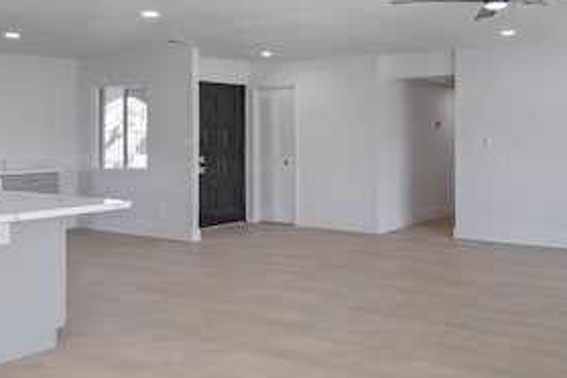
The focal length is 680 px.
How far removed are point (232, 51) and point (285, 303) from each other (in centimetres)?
427

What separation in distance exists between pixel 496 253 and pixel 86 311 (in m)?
4.34

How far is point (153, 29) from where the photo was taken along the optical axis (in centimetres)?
702

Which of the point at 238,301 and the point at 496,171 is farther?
the point at 496,171

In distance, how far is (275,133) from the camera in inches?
391

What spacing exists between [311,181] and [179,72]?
2.36 metres

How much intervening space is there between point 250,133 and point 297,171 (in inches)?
38.2

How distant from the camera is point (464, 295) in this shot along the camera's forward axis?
5463mm

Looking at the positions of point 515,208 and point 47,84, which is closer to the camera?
point 515,208

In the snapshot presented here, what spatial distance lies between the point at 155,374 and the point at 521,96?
5662 millimetres

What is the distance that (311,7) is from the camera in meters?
5.66

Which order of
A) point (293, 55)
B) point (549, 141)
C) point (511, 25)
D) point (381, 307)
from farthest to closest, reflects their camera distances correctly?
point (293, 55) > point (549, 141) > point (511, 25) > point (381, 307)

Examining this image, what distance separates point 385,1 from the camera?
5315mm

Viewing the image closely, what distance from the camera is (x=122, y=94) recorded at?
374 inches

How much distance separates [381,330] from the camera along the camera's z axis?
4.59m

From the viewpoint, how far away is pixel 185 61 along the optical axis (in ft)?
27.5

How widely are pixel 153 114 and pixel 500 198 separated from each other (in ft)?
14.7

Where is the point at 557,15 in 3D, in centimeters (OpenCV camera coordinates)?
(245, -155, 579)

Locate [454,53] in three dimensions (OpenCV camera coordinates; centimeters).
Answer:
(216, -170, 832)

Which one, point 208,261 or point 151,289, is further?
point 208,261

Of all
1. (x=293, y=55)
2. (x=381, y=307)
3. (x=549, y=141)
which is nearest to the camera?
(x=381, y=307)

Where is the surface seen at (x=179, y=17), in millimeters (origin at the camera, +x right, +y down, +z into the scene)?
(-912, -1556, 6284)

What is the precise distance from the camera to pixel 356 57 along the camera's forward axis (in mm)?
8912
